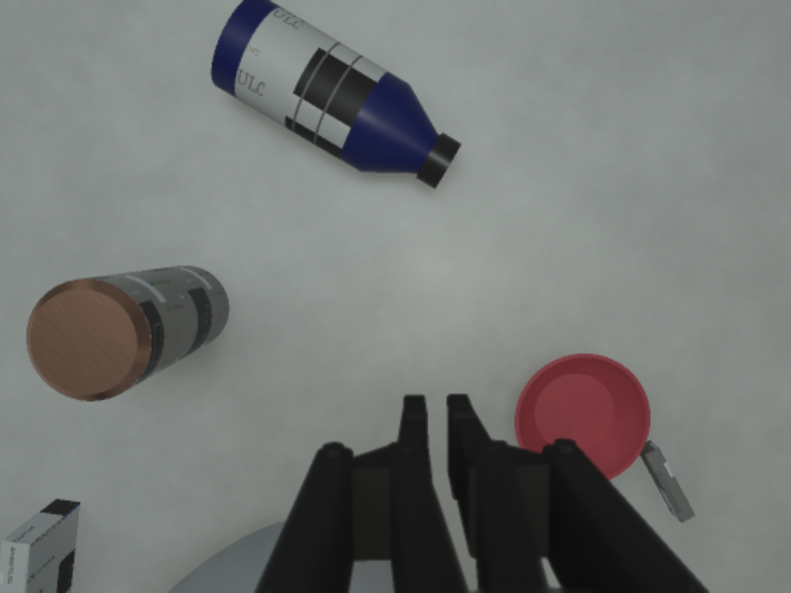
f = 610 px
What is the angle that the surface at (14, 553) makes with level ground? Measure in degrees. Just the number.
0
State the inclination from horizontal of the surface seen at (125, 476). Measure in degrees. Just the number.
0
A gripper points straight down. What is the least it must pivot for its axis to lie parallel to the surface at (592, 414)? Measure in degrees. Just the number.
90
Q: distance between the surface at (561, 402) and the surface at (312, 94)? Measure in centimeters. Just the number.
24.1
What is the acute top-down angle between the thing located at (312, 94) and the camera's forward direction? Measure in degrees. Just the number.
57
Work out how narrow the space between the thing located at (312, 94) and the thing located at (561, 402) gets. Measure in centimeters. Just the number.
12.6
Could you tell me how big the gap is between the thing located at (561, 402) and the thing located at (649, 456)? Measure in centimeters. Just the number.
0.9
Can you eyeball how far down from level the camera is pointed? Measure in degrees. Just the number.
84
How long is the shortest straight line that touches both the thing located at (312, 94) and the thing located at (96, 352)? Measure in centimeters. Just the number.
10.0
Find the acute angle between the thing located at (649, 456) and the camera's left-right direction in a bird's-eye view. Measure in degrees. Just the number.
61
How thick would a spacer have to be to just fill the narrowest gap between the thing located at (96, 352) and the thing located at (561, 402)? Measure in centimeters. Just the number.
18.8
